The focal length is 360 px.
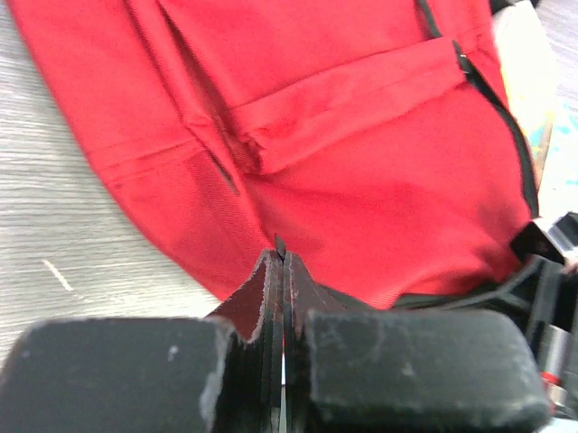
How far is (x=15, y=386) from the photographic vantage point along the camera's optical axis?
3.0 cm

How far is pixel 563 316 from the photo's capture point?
0.702 feet

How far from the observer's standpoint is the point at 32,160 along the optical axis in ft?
0.661

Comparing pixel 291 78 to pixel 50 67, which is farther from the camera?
pixel 291 78

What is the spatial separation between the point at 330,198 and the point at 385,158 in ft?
0.195

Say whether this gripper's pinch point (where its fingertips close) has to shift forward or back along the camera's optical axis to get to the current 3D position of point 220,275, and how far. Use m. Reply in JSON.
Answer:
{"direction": "forward", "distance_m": 0.071}

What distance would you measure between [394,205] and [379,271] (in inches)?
2.19

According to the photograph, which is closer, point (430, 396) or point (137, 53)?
point (430, 396)

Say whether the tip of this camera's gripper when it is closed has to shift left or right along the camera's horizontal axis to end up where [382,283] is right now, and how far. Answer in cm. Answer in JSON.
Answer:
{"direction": "right", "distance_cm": 6.1}

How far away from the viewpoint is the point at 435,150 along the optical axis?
0.938 feet

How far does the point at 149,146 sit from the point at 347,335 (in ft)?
0.655

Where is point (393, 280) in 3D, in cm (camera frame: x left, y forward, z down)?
(-6.5, 22.2, 3.9)

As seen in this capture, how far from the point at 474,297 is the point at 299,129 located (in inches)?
6.20

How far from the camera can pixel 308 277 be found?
11.3 centimetres

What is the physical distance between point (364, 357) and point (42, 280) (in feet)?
0.756

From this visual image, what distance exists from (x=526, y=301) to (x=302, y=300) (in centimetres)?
19.3

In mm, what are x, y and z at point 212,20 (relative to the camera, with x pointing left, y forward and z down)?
(49, 221, -125)

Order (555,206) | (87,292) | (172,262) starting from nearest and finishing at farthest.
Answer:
1. (87,292)
2. (172,262)
3. (555,206)

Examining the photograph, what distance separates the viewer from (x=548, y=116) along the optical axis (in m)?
0.428

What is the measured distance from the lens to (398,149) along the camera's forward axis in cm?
27.3

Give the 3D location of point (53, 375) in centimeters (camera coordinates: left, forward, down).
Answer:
(2.1, 3.1, 1.4)

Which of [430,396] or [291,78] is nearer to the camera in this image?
[430,396]

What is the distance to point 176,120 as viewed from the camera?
213 millimetres

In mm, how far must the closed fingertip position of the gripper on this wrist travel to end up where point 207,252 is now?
83

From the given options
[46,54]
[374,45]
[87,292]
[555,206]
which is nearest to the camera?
[46,54]

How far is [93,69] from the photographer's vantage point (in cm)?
19.8

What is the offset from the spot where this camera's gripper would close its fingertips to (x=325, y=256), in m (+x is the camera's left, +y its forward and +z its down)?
(-0.026, 0.072, 0.006)
